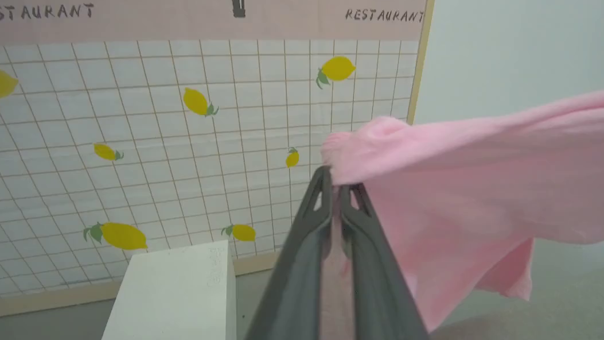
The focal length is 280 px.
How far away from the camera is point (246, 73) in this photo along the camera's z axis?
539 mm

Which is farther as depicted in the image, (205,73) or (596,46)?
(596,46)

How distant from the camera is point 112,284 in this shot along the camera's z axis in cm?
73.4

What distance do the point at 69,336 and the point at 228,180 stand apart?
52.6cm

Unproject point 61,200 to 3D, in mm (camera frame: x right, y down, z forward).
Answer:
(-482, 60, 589)

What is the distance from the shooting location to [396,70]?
598mm

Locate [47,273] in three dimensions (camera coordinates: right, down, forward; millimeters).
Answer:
(-585, 238, 676)

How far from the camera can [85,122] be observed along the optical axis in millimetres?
522

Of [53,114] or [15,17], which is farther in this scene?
[53,114]

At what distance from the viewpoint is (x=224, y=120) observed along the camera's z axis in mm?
576

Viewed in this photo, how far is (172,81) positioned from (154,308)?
1.459 ft

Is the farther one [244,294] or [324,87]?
[244,294]

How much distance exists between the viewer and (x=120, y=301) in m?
0.603

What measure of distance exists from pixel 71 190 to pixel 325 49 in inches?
22.75

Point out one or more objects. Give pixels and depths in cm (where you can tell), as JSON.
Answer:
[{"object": "white box", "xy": [171, 309], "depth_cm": 58.3}, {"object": "word RESTAURANT", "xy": [32, 12], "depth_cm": 42.2}, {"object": "light pink garment", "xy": [504, 172]}]

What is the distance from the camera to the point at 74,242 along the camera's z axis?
0.647m

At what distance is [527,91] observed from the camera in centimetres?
91.6

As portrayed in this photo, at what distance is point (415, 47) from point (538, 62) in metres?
0.639
